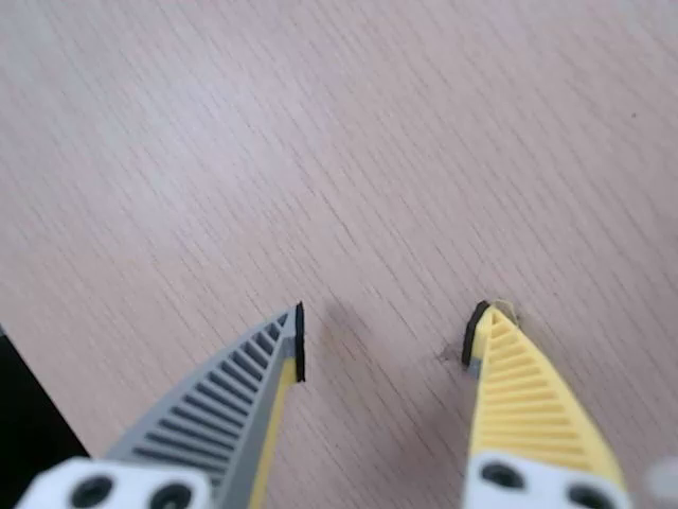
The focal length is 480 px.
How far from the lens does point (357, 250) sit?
124mm

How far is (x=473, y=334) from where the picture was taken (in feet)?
0.381

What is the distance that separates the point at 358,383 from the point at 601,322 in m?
0.062

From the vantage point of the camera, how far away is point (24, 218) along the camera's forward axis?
5.40 inches

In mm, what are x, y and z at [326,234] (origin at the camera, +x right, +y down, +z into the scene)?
(0, -3, 124)

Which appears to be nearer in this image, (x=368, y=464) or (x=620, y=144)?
(x=620, y=144)

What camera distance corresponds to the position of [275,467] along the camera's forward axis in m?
0.137

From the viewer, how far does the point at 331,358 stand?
0.424 feet

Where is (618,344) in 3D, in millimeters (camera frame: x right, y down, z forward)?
(70, 23, 117)

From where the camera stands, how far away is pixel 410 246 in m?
0.121

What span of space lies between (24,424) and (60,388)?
1.18 inches

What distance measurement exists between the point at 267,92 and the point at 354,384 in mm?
79

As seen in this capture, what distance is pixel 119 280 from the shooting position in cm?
13.5

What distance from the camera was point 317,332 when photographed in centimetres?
12.9

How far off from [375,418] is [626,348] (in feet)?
0.212

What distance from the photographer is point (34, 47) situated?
13.0 cm

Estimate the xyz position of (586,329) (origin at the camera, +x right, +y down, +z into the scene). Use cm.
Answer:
(6.3, 2.0, 11.8)

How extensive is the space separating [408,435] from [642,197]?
0.082 meters
